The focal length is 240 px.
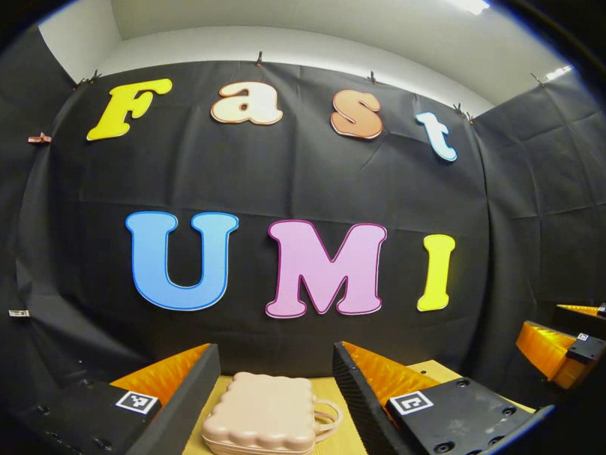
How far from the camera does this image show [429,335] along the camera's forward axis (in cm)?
75.8

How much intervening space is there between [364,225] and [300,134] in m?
0.372

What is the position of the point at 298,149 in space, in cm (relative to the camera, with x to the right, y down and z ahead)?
(-0.9, -26.7, 70.4)

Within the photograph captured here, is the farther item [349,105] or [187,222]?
[349,105]

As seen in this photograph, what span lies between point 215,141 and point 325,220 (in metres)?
0.417

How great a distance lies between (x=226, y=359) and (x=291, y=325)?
10.32 inches

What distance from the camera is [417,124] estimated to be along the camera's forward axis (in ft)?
2.788

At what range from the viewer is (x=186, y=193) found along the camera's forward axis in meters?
0.609

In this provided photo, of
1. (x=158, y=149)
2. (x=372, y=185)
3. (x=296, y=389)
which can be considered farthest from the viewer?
(x=372, y=185)

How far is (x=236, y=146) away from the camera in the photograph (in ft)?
2.157

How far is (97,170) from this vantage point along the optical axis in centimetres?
54.7

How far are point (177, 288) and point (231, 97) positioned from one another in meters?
0.702

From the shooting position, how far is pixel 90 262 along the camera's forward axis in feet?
1.781

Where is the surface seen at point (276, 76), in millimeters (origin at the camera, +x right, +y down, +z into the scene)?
(-84, -643, 739)

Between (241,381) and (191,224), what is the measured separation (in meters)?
0.488

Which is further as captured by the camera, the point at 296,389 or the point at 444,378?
the point at 444,378

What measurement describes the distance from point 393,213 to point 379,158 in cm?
21.5

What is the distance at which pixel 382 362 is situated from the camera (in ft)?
0.368

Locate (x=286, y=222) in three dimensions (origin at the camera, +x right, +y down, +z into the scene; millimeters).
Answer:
(-44, -15, 661)

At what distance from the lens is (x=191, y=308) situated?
608 millimetres

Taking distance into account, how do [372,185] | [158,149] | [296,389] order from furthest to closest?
1. [372,185]
2. [158,149]
3. [296,389]

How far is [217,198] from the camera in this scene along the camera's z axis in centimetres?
62.8

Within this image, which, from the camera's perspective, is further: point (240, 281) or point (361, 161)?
point (361, 161)
